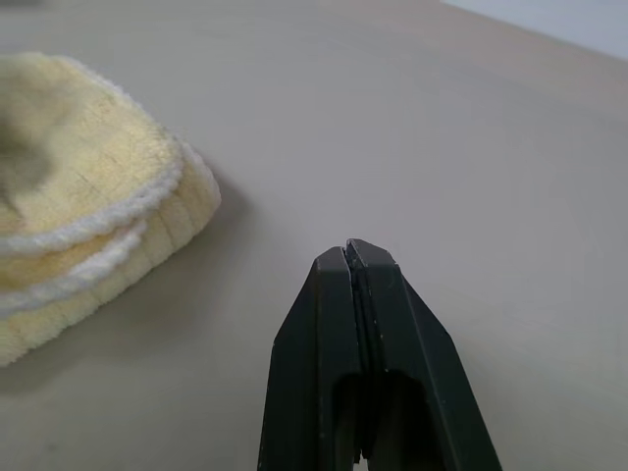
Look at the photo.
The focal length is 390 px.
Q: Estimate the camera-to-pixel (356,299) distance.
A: Depth: 71 mm.
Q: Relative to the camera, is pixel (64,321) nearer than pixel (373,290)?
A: nope
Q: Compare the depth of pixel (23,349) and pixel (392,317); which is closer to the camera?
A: Pixel (392,317) sits closer.
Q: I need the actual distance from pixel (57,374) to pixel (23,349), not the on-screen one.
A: Roughly 14 mm.
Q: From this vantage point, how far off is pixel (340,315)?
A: I'd estimate 66 mm.
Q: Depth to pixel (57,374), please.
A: Looks like 135 mm.
